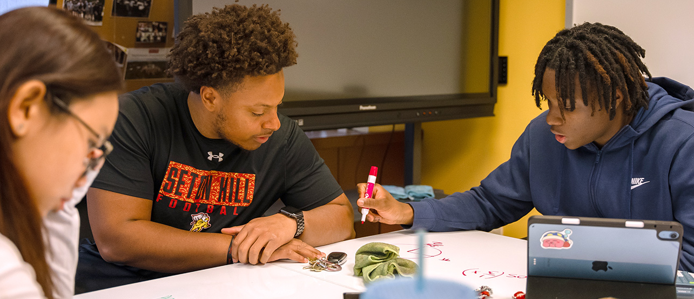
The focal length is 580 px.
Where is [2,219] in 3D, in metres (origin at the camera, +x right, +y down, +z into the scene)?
(-0.36, 0.07, 0.61)

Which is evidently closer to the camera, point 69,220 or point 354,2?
point 69,220

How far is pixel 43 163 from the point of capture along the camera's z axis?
619 mm

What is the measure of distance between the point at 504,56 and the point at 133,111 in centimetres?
197

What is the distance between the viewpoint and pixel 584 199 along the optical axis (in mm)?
1463

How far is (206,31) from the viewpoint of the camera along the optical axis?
144 cm

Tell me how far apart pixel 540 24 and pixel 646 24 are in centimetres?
46

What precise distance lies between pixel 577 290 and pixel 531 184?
61 cm

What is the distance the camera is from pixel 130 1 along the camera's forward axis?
2.03 meters

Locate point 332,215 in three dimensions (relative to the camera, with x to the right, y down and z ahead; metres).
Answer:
(-0.04, 0.17, 1.52)

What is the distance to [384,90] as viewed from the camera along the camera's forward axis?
2522 mm

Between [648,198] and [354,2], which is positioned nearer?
[648,198]

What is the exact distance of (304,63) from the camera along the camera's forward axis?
2229 mm

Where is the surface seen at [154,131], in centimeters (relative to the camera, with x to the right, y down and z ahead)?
(-48, -4, 146)

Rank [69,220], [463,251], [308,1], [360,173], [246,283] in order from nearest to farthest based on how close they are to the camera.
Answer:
[69,220] < [246,283] < [463,251] < [308,1] < [360,173]

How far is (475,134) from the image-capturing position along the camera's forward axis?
304 cm

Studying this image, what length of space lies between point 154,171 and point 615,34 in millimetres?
1185

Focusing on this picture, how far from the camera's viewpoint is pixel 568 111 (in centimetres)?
137

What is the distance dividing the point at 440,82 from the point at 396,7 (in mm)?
451

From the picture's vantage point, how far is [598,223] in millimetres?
961

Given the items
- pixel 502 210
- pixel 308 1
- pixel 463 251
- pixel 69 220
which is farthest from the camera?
pixel 308 1

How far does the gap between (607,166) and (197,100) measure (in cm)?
106
